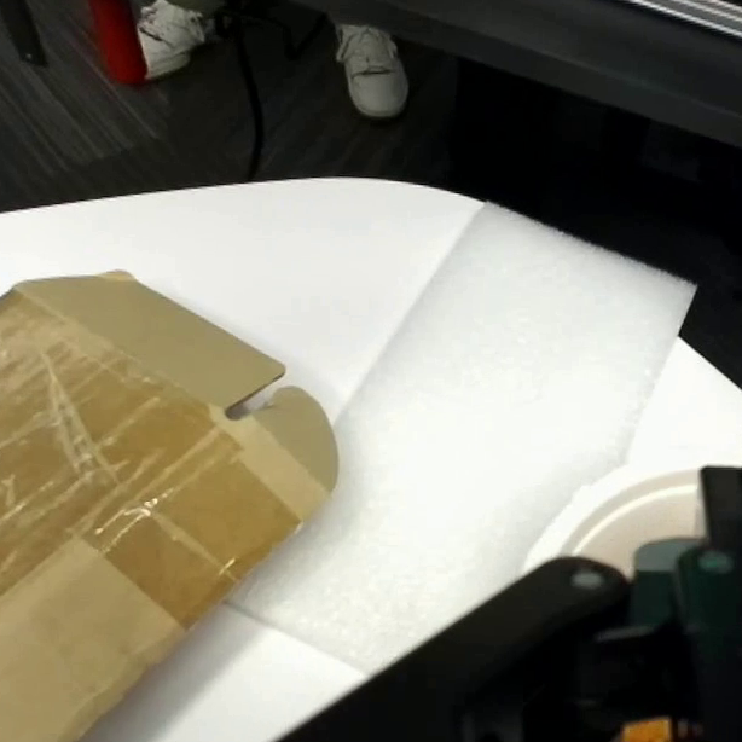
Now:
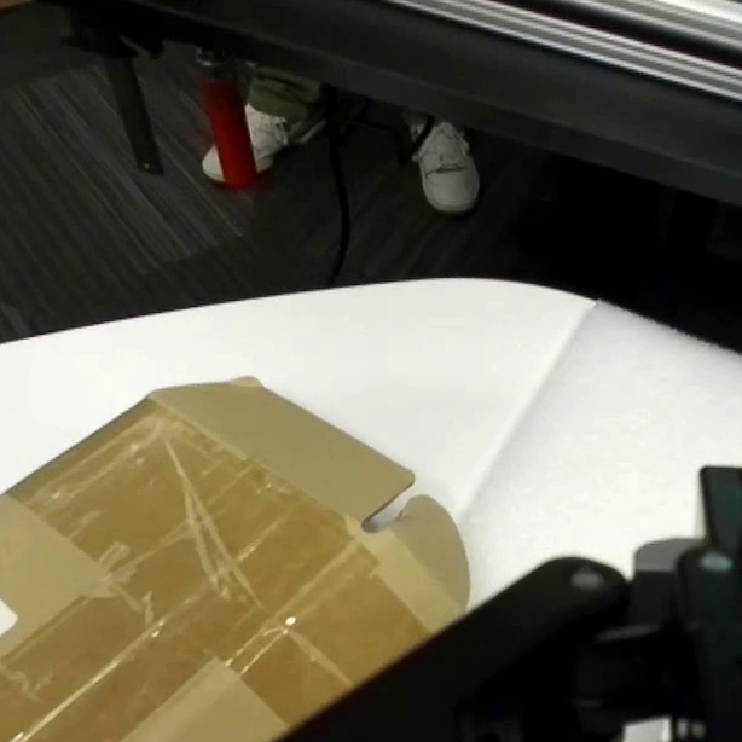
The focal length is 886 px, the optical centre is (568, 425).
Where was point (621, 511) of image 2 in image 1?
[498, 406]
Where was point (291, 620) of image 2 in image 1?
[153, 501]
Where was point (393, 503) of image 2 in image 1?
[260, 393]
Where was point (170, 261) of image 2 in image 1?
[82, 163]
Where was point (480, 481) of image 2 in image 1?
[362, 375]
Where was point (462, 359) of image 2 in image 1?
[348, 258]
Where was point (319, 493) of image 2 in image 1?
[185, 383]
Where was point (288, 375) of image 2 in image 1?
[170, 271]
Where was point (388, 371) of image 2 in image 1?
[273, 269]
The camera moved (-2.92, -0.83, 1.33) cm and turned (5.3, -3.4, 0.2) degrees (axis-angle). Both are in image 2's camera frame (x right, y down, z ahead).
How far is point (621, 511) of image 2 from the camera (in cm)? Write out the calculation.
Match in image 1: (498, 406)
Lens distortion: small
With the camera's turn undone = (498, 406) rotated by (-5.3, 3.4, -0.2) degrees = (551, 488)
Shift in x = 551 − 621 = -70 px
Pixels from centre = 551 − 568 = -17 px
Depth = (focal length × move right − pixels from centre × move ahead) / shift = (886 × (-2.92) − (-17) × 1.33) / (-70) = (-2587.12 − (-22.61)) / (-70) = -2564.51 / (-70) = 36.6 cm
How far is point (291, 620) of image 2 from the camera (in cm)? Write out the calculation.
Match in image 1: (153, 501)
Lens distortion: small
With the camera's turn undone = (153, 501) rotated by (-5.3, 3.4, -0.2) degrees = (211, 583)
Shift in x = 211 − 291 = -80 px
Pixels from centre = 211 − 568 = -357 px
Depth = (focal length × move right − pixels from centre × move ahead) / shift = (886 × (-2.92) − (-357) × 1.33) / (-80) = (-2587.12 − (-474.81)) / (-80) = -2112.31 / (-80) = 26.4 cm
